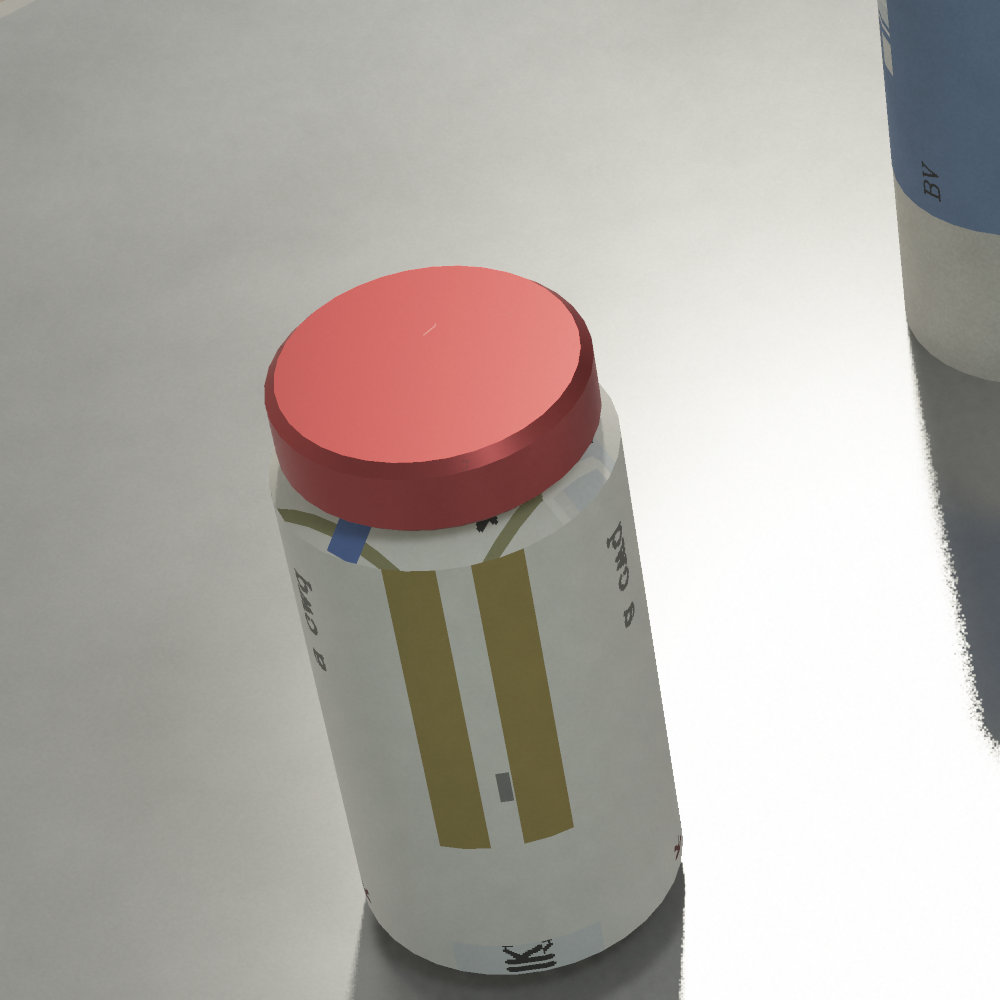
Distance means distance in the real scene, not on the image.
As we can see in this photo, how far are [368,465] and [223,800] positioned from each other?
14.5cm

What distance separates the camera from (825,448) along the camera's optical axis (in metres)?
0.814

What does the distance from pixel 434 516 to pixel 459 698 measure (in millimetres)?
39

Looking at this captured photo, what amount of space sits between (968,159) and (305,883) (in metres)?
0.200

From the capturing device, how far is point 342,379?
25.60 inches

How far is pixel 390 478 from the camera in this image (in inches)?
24.87

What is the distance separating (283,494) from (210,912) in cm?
11.3

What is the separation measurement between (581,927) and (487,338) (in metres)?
0.117

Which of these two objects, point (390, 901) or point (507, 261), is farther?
point (507, 261)

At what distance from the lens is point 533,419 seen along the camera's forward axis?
0.635m

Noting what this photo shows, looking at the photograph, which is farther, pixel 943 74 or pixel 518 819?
pixel 943 74

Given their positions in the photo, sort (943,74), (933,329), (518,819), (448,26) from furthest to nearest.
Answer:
(448,26)
(933,329)
(943,74)
(518,819)

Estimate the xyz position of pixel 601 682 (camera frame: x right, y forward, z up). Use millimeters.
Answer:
(18, 671, -32)

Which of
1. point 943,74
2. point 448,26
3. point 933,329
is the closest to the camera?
point 943,74

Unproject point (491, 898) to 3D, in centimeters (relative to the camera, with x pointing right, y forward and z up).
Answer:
(-0.2, 69.3, -7.2)

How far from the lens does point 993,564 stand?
78.0cm

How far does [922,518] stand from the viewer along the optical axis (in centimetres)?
79.3

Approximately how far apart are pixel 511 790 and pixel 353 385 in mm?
79

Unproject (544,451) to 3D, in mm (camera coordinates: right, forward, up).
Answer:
(7, 637, 8)

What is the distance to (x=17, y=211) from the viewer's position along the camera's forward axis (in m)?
0.920

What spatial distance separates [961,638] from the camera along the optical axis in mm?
765

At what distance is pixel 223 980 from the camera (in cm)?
72.3
